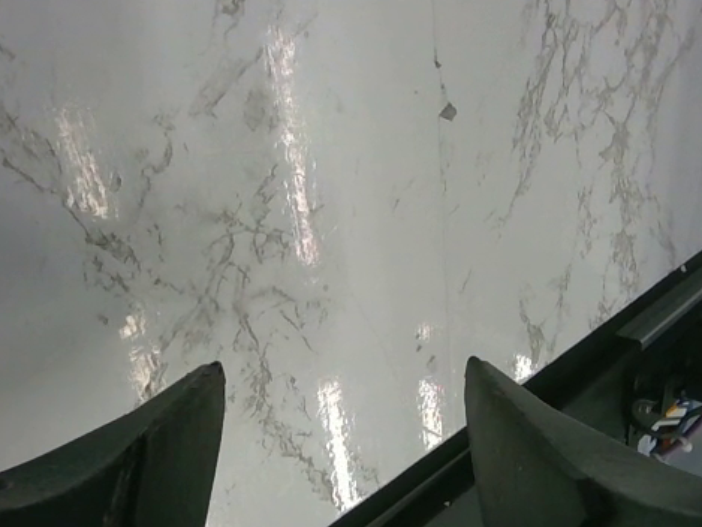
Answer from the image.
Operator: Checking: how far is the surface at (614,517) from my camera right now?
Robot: Roughly 6.3 centimeters
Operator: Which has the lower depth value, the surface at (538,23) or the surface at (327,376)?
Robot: The surface at (327,376)
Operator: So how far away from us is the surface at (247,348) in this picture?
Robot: Roughly 19.3 centimeters
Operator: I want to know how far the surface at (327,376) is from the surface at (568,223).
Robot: Roughly 16.9 centimeters
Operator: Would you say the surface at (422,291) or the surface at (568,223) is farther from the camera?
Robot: The surface at (568,223)
